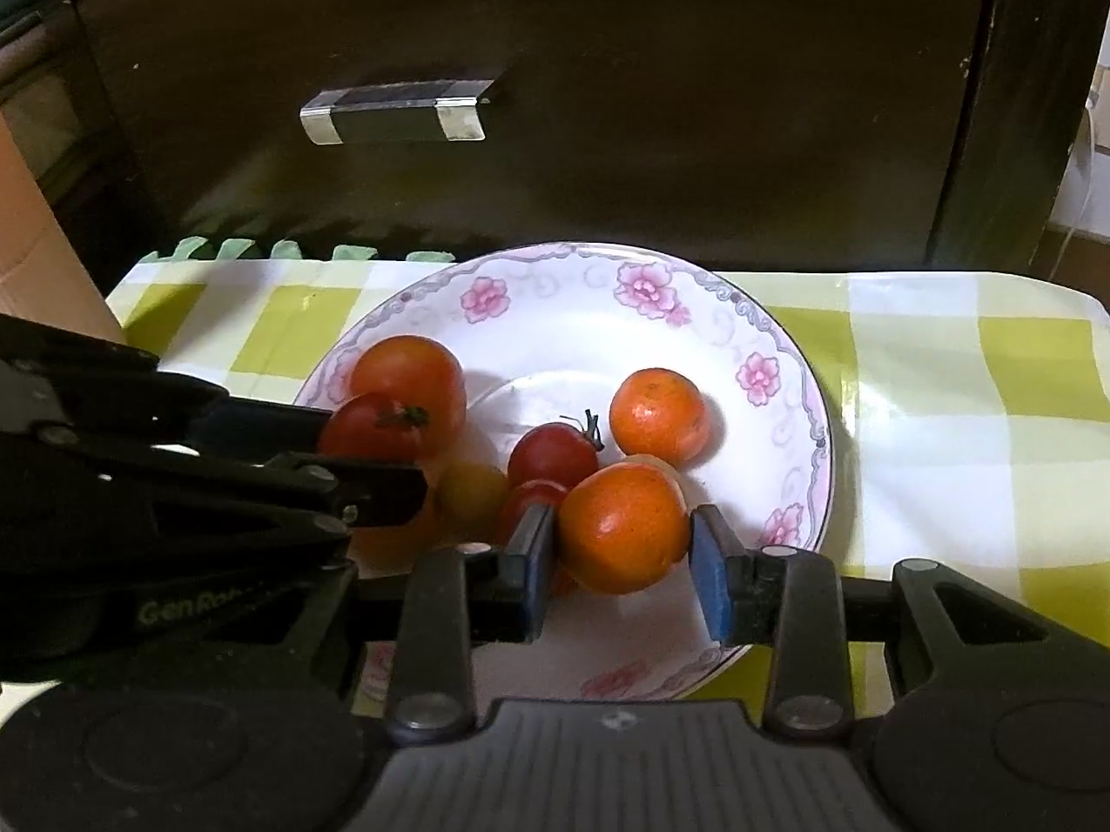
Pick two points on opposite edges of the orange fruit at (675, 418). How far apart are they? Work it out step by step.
True size ≈ 3.3 cm
Opposite edges: (611, 403), (711, 427)
Size in pixels = √((711 − 611)² + (427 − 403)²) = 103 px
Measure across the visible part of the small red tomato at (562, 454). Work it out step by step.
True size ≈ 3.0 cm
Opposite edges: (508, 470), (601, 444)
Size in pixels = √((601 − 508)² + (470 − 444)²) = 97 px
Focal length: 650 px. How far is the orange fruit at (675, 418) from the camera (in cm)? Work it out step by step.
Depth = focal length × true size / size in pixels = 650 × 3.3 / 103 = 20.8 cm
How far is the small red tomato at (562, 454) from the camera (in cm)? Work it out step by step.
Depth = focal length × true size / size in pixels = 650 × 3.0 / 97 = 20.1 cm
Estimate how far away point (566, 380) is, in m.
0.242
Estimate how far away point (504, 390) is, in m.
0.243
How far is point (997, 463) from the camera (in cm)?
20.0
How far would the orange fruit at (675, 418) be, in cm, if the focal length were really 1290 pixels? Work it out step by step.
Depth = focal length × true size / size in pixels = 1290 × 3.3 / 103 = 41.3 cm
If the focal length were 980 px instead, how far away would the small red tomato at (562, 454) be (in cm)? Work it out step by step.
Depth = focal length × true size / size in pixels = 980 × 3.0 / 97 = 30.3 cm
